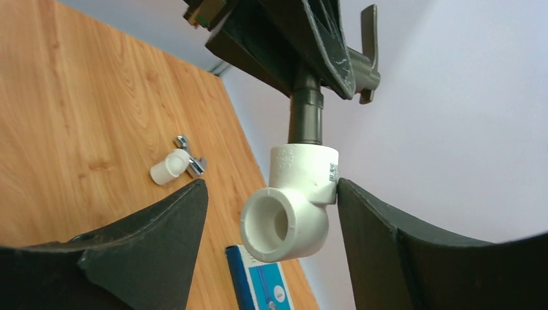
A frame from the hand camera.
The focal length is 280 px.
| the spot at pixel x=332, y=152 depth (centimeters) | 14.4 |
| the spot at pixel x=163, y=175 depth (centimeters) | 43.6 |
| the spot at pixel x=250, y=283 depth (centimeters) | 45.7 |
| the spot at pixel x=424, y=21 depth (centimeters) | 61.0 |
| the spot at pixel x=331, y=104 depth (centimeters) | 69.7 |
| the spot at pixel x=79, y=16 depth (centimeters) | 49.8 |
